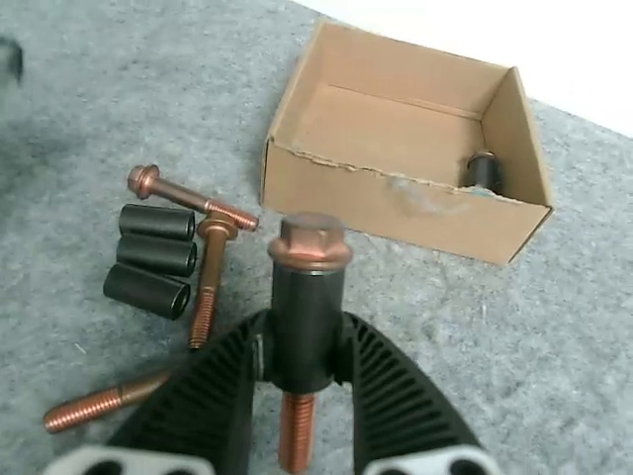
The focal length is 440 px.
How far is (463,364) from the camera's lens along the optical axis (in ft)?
0.723

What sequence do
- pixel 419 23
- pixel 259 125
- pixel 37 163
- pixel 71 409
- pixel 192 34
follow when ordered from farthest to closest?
pixel 419 23, pixel 192 34, pixel 259 125, pixel 37 163, pixel 71 409

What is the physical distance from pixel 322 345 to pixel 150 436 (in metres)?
0.051

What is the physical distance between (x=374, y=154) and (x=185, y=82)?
14.8cm

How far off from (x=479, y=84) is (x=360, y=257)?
182 millimetres

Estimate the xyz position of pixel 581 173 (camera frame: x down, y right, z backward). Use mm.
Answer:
(-50, 195, -347)

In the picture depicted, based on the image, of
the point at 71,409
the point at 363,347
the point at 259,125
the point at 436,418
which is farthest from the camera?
the point at 259,125

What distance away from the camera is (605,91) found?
15.09 inches

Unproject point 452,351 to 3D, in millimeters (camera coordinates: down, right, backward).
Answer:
(57, 62, -224)

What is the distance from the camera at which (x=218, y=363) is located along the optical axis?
101 mm

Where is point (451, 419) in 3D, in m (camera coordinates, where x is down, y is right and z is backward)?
(0.035, 0.024, -0.086)

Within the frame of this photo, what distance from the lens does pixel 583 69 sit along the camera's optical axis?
0.380 metres

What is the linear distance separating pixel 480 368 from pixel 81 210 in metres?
0.222

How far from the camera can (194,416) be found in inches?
3.33

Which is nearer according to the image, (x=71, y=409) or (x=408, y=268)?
(x=71, y=409)

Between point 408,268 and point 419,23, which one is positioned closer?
point 408,268

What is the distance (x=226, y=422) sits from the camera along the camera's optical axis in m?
0.085

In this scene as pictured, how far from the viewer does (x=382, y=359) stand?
0.353 ft

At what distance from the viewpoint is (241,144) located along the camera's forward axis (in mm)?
296

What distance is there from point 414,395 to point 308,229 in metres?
0.044

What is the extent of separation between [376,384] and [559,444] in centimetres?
15.4

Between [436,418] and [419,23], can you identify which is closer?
[436,418]

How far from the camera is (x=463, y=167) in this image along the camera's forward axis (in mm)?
322
